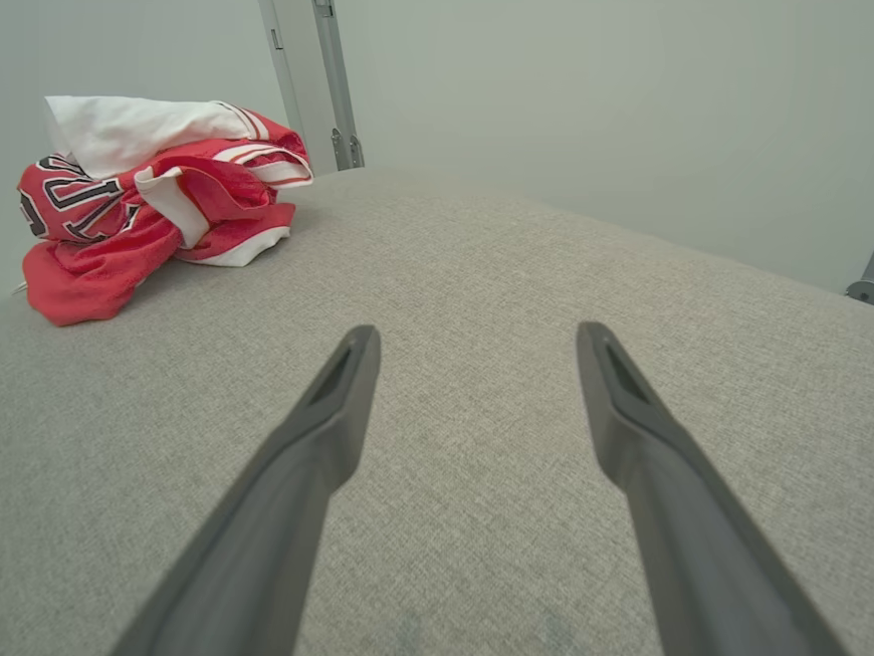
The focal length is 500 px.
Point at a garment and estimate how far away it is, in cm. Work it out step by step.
Position in the image: (190, 208)
Endpoints: (31, 228), (275, 194)
Size in pixels = sqrt((275 - 31)^2 + (228 - 194)^2) = 246 px
Real size: about 17.3 cm
Distance = focal length * real size / size in pixels = 500 * 17.3 / 246 = 35.2 cm
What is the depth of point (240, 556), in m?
0.06
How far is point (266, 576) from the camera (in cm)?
6.2
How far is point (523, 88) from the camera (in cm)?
69.1
